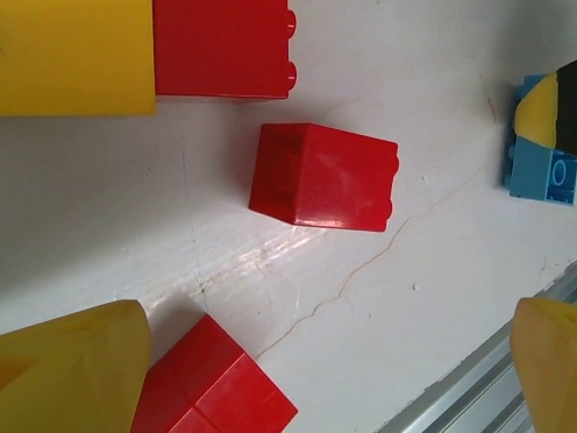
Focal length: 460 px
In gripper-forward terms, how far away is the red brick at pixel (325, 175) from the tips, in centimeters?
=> approximately 5.8 cm
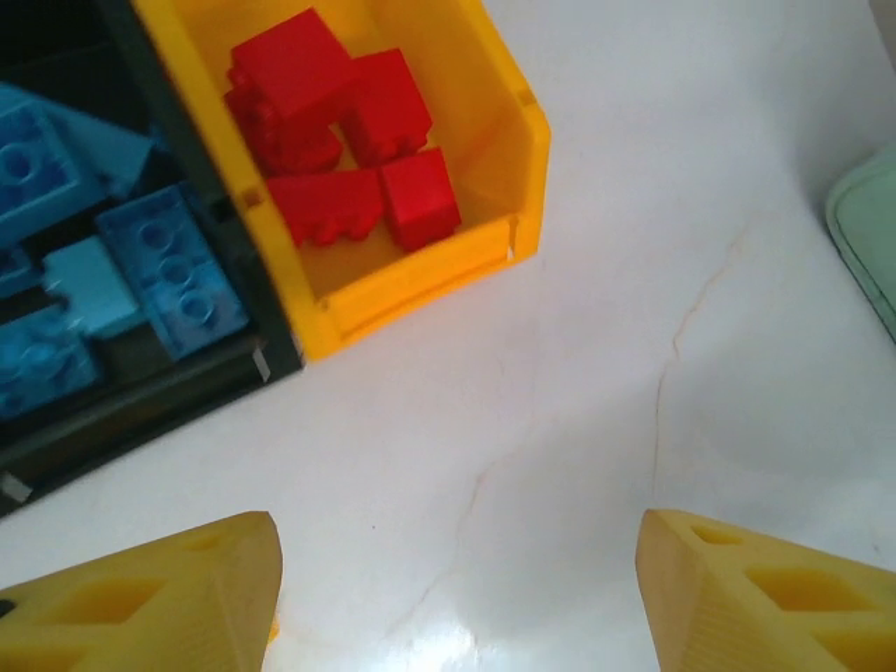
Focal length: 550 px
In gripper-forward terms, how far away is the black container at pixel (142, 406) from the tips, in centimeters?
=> approximately 9.5 cm
